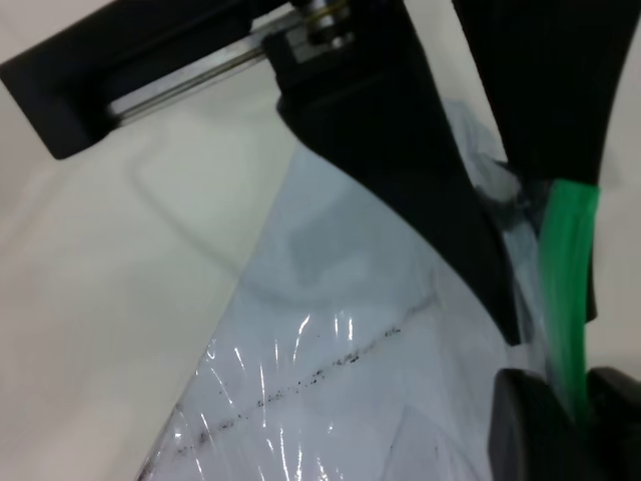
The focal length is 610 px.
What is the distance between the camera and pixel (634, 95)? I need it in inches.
11.6

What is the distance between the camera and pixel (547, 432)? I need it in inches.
3.9

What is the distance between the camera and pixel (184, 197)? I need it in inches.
13.0

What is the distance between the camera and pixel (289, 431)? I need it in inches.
11.4

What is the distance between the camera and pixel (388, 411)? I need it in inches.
11.0

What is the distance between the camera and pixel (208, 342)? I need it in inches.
12.1

